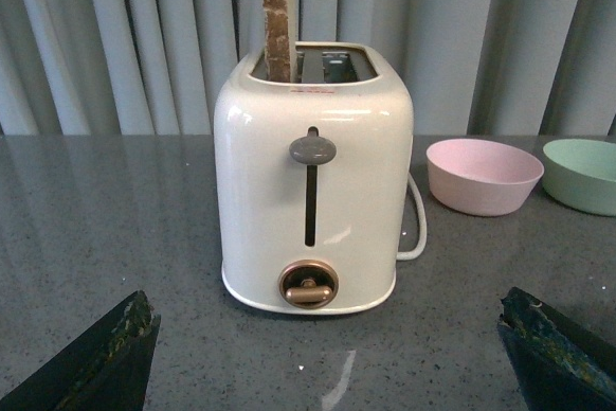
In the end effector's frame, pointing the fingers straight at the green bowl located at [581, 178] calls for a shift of 29 cm to the right and 12 cm down.
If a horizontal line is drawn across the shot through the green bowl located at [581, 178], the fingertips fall below it.
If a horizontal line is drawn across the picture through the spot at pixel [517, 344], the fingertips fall above it.
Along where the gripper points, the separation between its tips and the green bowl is 30 cm.
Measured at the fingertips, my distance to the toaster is 12 cm.
